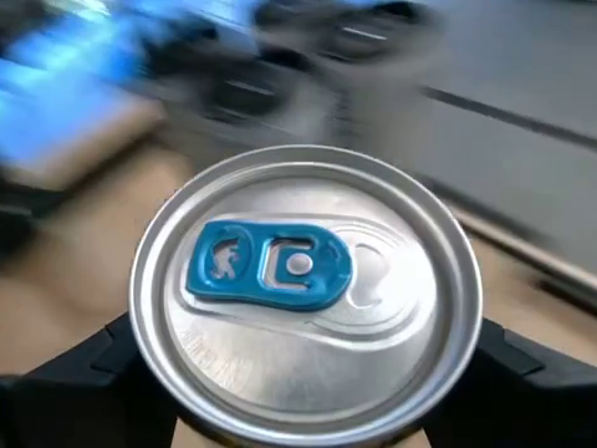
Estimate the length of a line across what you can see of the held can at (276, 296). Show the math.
Physical size ≈ 6.3 cm
Endpoints: (129, 296), (480, 296)
Apparent size = 480 − 129 = 351 px
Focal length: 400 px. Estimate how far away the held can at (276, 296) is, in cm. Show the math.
Depth = focal length × physical size ÷ apparent size = 400 × 6.3 ÷ 351 = 7.2 cm
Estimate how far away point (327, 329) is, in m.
0.070
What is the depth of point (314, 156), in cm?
9.1
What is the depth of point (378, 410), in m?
0.063
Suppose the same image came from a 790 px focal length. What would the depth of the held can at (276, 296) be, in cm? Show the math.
Depth = focal length × physical size ÷ apparent size = 790 × 6.3 ÷ 351 = 14.2 cm
